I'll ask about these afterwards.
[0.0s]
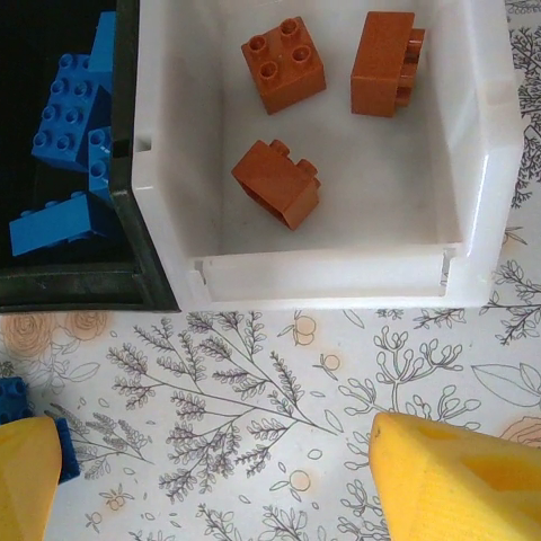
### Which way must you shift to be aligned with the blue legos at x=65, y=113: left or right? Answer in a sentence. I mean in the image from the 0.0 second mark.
To grasp the blue legos at x=65, y=113, the jaws have to slide left.

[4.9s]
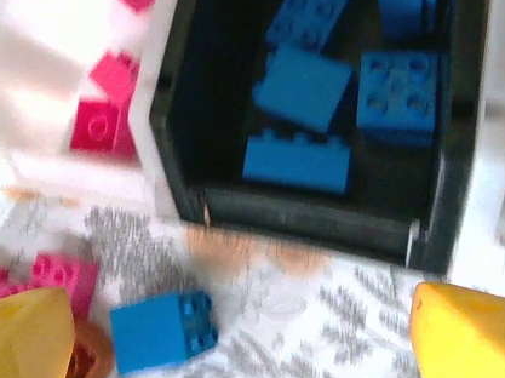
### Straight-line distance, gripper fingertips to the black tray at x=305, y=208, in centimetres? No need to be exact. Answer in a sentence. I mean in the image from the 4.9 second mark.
The black tray at x=305, y=208 lies roughly 11 centimetres from the fingertips.

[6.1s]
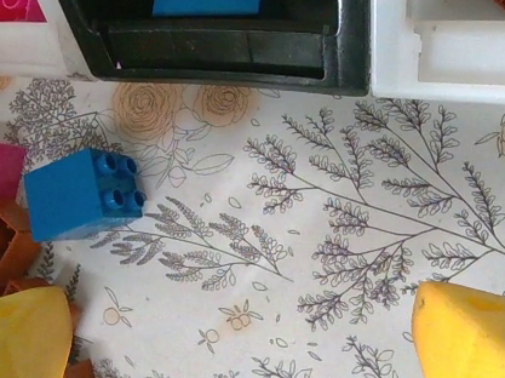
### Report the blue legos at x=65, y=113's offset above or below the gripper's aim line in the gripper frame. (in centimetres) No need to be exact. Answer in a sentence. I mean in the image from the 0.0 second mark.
The end-effector-frame vertical offset from the gripper line to the blue legos at x=65, y=113 comes out to 5 centimetres up.

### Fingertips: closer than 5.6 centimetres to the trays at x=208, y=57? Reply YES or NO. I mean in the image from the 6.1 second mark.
NO

